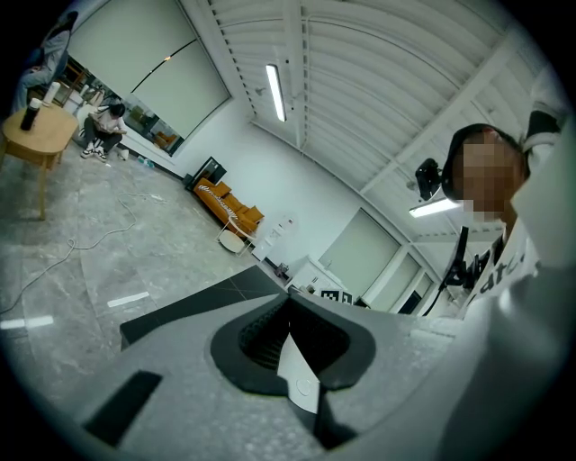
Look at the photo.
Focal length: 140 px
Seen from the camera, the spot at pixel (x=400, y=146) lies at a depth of 1.49m.
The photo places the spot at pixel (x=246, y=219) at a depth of 2.94m.
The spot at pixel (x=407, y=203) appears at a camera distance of 2.29m.
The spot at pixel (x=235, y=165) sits 3.64m from the camera.
